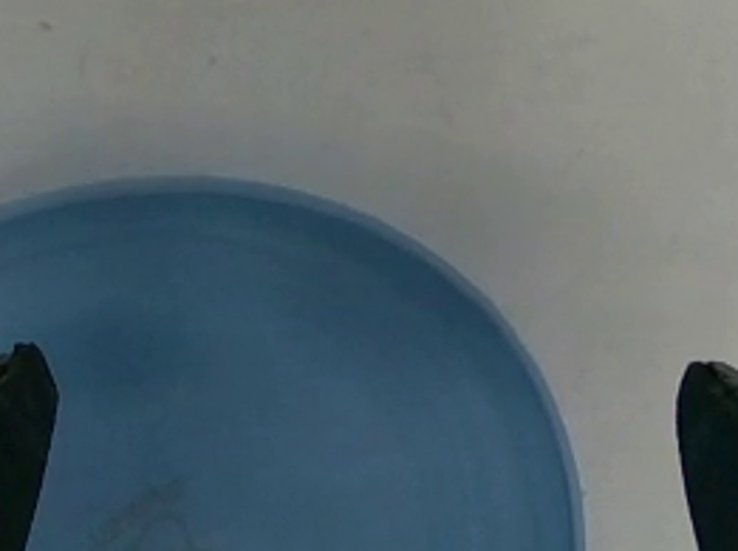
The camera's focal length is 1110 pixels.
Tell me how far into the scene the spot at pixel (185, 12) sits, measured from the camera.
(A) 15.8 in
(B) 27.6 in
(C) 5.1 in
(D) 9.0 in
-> D
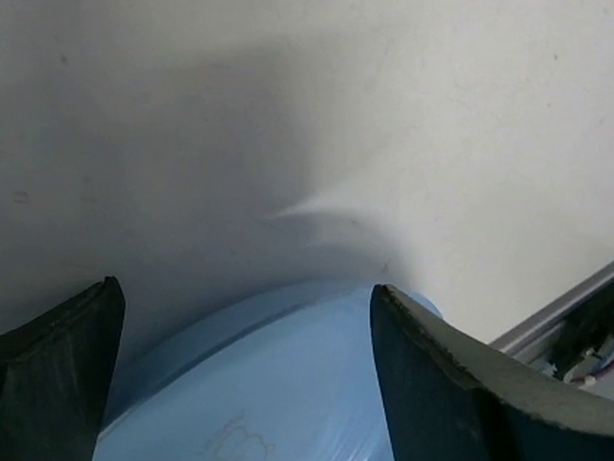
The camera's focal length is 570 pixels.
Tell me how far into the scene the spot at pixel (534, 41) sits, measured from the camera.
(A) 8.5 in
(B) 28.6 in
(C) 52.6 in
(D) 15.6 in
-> A
